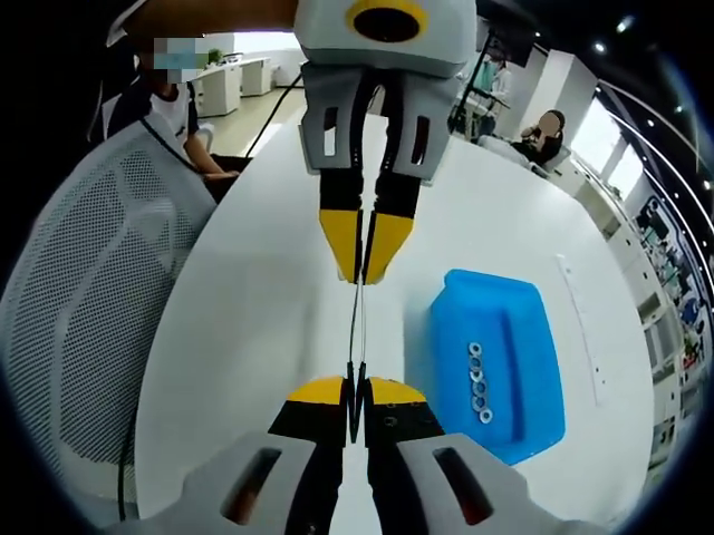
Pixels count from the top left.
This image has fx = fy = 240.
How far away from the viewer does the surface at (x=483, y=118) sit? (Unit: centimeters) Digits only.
176.6

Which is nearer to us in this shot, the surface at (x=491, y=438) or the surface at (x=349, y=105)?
surface at (x=349, y=105)

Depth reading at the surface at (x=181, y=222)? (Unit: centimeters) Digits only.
21.5

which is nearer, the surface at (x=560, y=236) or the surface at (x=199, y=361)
surface at (x=199, y=361)

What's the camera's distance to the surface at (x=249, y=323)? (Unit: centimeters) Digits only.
18.6

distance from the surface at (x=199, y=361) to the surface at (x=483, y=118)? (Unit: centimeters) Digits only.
267.5

